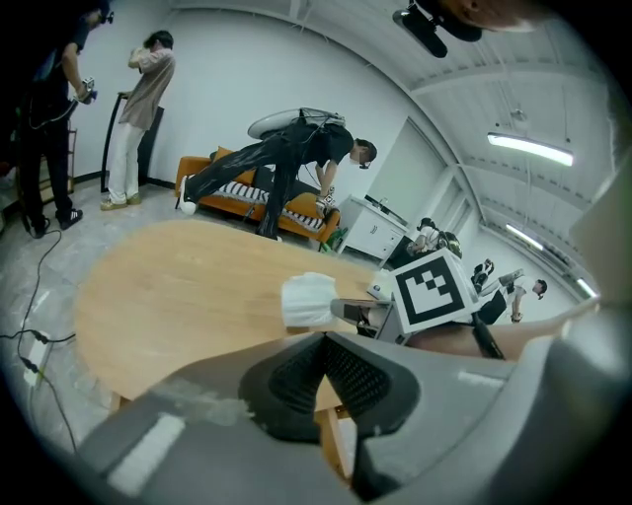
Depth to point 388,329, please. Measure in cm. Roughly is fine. 13 cm
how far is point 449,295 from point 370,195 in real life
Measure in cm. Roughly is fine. 253 cm
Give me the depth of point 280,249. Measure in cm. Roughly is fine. 50 cm
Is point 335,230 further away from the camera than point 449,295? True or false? true
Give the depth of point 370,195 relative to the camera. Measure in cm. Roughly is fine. 229 cm
